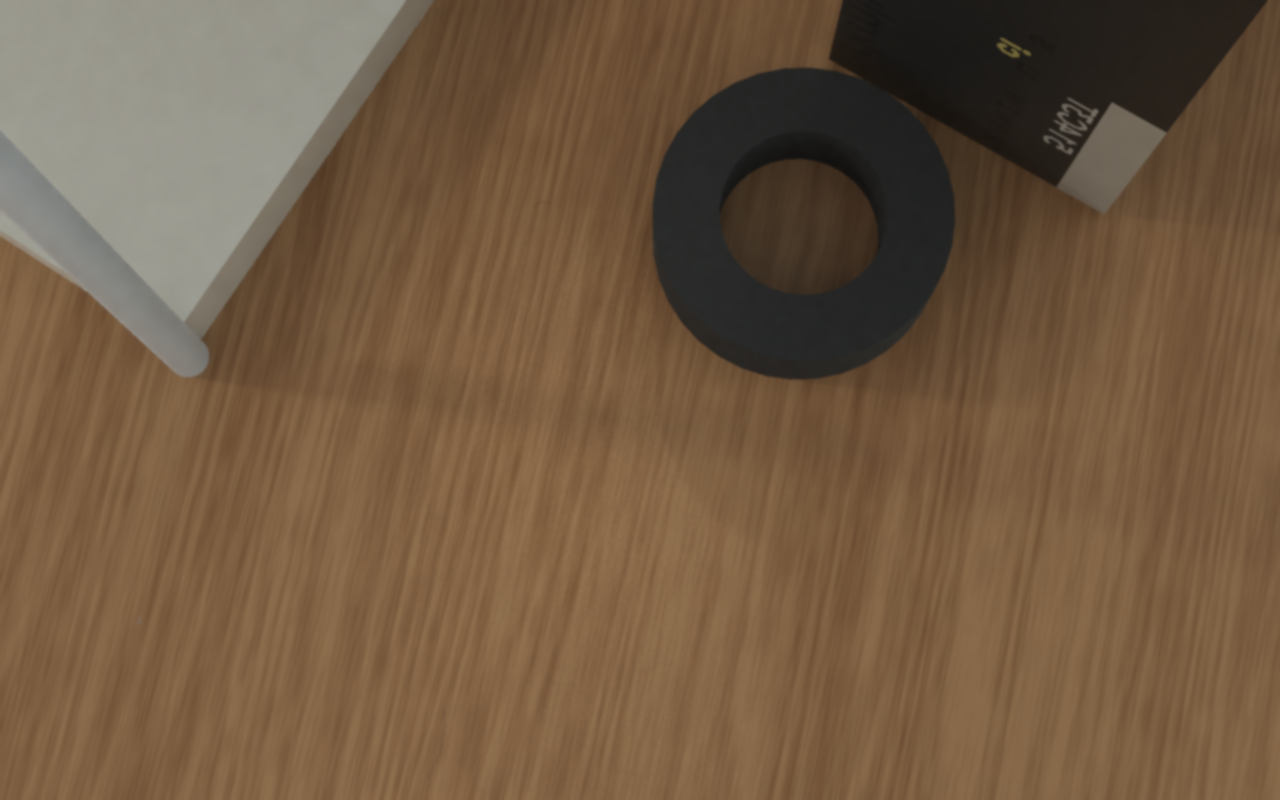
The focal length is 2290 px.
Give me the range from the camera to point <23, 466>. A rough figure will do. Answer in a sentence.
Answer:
The camera is 45 centimeters from point <23, 466>.
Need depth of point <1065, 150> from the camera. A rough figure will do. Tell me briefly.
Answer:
Roughly 43 centimeters.
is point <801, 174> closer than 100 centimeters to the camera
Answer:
Yes
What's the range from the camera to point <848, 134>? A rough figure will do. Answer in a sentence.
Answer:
I'd estimate 44 centimeters.
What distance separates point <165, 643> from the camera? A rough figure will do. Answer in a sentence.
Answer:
It's roughly 44 centimeters from the lens.
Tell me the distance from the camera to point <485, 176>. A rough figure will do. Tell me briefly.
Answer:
Maybe 46 centimeters.
